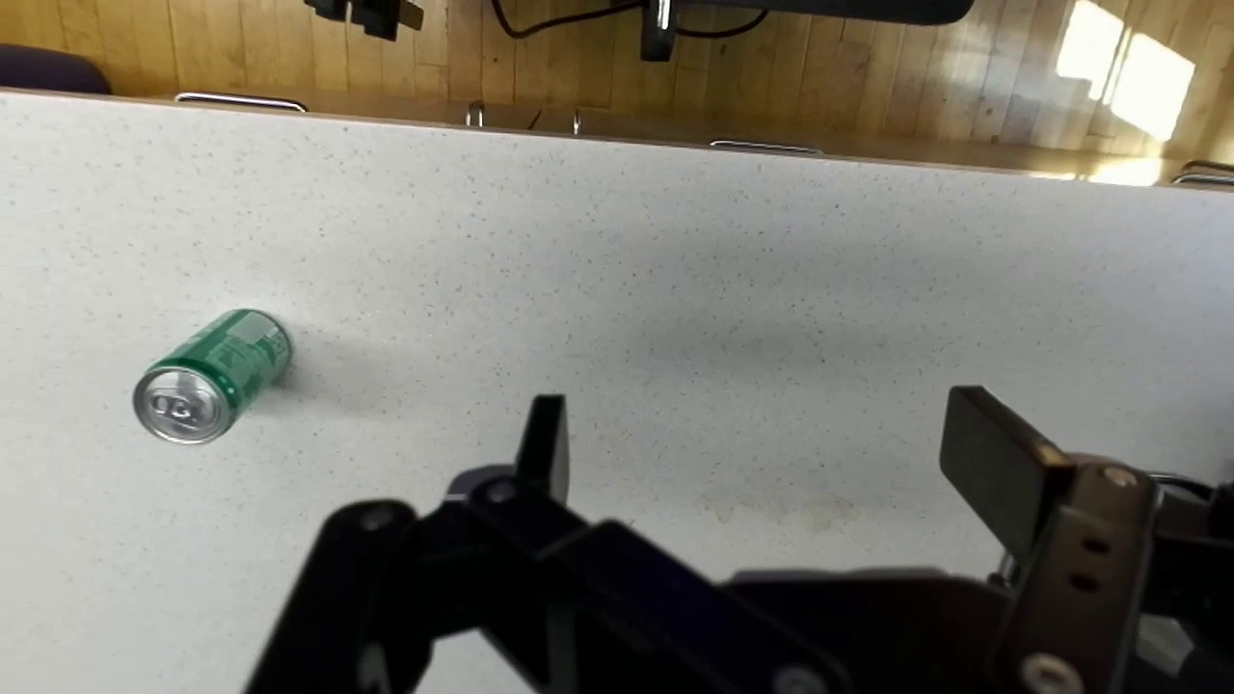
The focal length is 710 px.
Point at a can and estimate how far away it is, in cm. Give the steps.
Position in the image: (216, 371)
Endpoints: (147, 428), (284, 330)
Size in pixels = sqrt((284 - 147)^2 + (428 - 330)^2) = 168 px
Actual size ≈ 10.7 cm
Distance from the camera = focal length * actual size / size in pixels = 710 * 10.7 / 168 = 45.2 cm
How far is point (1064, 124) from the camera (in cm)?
130.8
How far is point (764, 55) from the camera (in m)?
1.233
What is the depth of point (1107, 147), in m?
1.329
